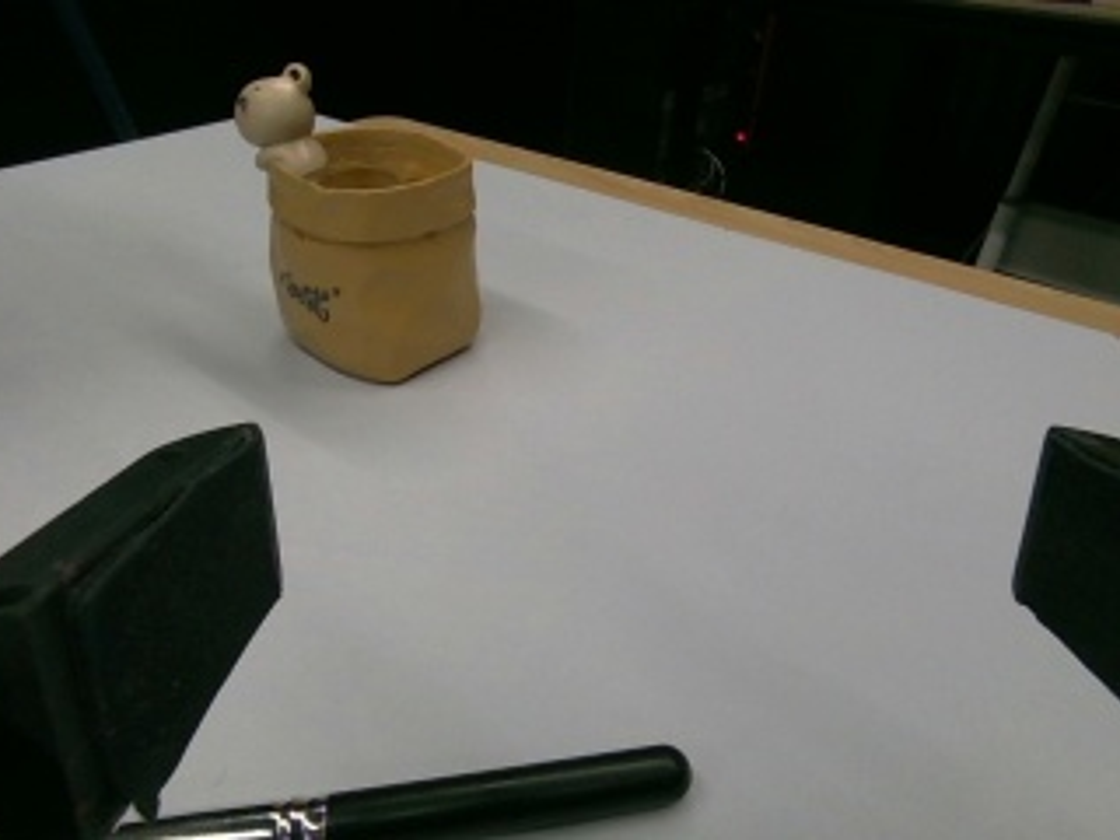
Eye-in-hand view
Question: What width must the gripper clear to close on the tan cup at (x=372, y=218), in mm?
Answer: 76 mm.

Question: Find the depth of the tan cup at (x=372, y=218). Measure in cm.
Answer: 25.5 cm.

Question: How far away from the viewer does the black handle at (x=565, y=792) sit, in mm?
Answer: 152 mm.

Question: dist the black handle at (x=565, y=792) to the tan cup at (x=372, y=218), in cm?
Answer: 18.7 cm.

